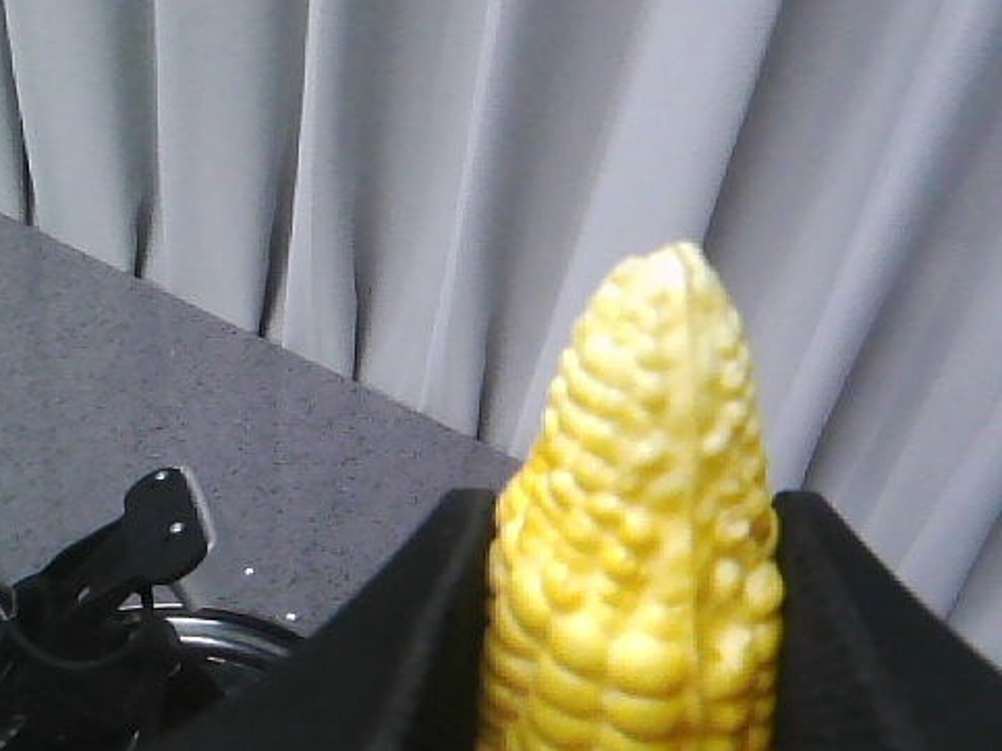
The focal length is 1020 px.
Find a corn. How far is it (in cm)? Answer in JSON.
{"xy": [633, 579], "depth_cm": 9.9}
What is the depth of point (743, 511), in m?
0.103
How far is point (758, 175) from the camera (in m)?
0.651
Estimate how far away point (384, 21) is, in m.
0.684
